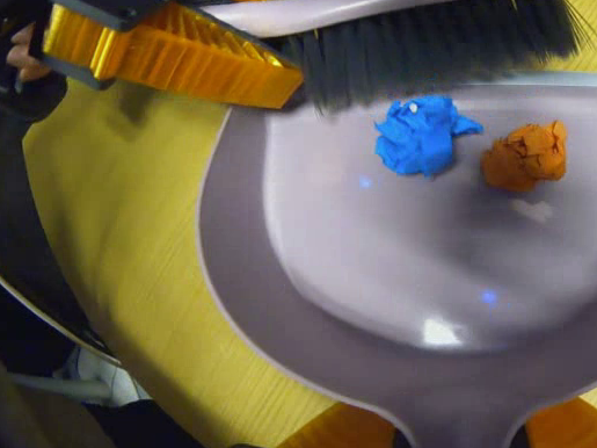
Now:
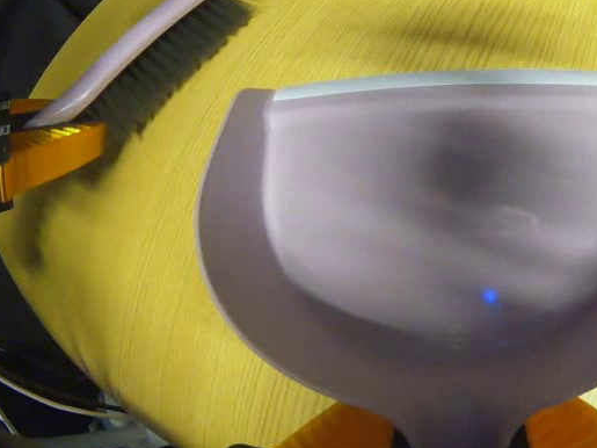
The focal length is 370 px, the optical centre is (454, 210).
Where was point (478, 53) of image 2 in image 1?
hidden
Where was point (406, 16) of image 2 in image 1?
hidden
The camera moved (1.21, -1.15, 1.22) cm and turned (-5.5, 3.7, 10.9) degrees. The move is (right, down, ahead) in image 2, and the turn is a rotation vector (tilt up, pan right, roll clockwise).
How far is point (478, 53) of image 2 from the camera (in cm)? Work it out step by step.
In image 1: hidden, so can't triangulate
Depth by eye ~ 18.9 cm
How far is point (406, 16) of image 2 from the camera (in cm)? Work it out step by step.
In image 1: hidden, so can't triangulate
Depth by eye ~ 20.0 cm
